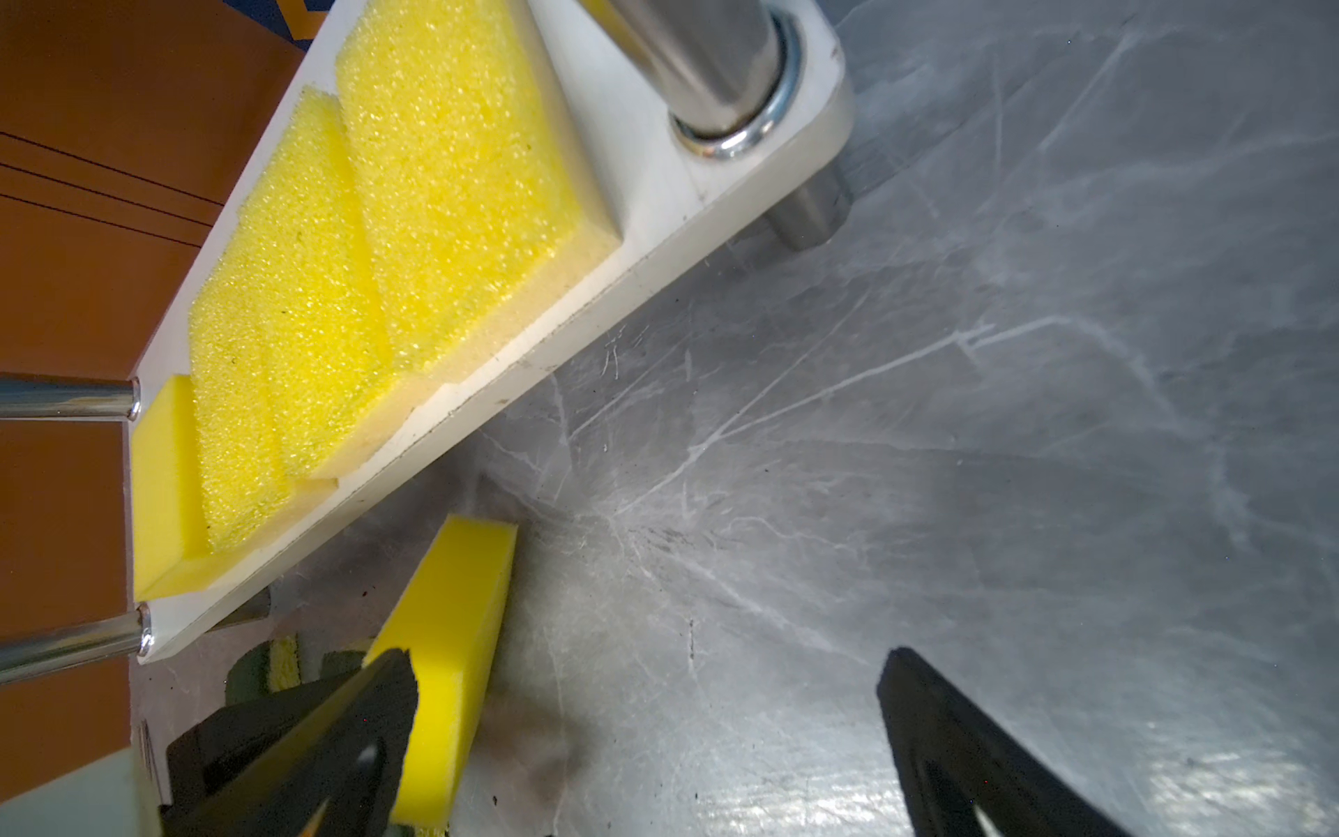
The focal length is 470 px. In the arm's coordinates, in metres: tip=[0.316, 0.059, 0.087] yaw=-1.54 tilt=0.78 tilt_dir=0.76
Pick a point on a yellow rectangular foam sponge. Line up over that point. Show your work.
Yellow rectangular foam sponge: pixel (490, 228)
Where the gripper would land: (772, 583)
Gap right in the image: about -0.036 m
Gap up in the image: about 0.091 m
Image right, in the arm's axes = (cos(yaw), sin(yaw)) = (cos(-1.54), sin(-1.54)) = (0.031, -1.000)
Image up, in the arm's axes = (-sin(yaw), cos(yaw)) = (1.000, 0.031)
Move = gap right * image right + gap up * image up = -0.036 * (0.031, -1.000) + 0.091 * (1.000, 0.031) = (0.090, 0.039) m
Target = tip + move = (0.316, 0.059) + (0.090, 0.039) = (0.406, 0.098) m
Length of the move = sqrt(0.090^2 + 0.039^2) = 0.098 m
Lined up already (within 0.02 m)? 0.098 >= 0.02, so no
